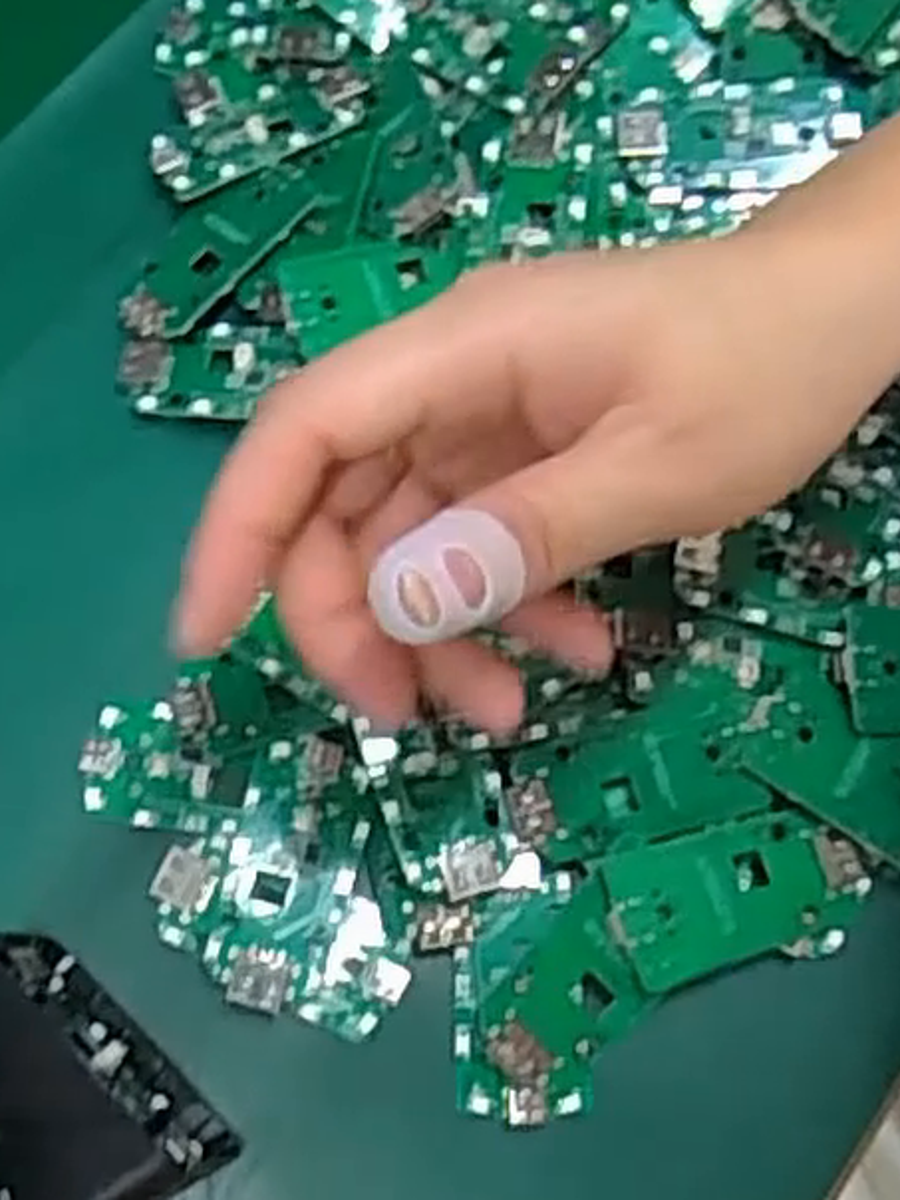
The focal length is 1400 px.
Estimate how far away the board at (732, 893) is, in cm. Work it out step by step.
Edge pixels: (608, 930), (866, 869)
True size ~ 6.4 cm
Size in pixels = sqrt((866 - 608)**2 + (930 - 869)**2) = 265 px
Distance = focal length * true size / size in pixels = 1400 * 6.4 / 265 = 33.8 cm
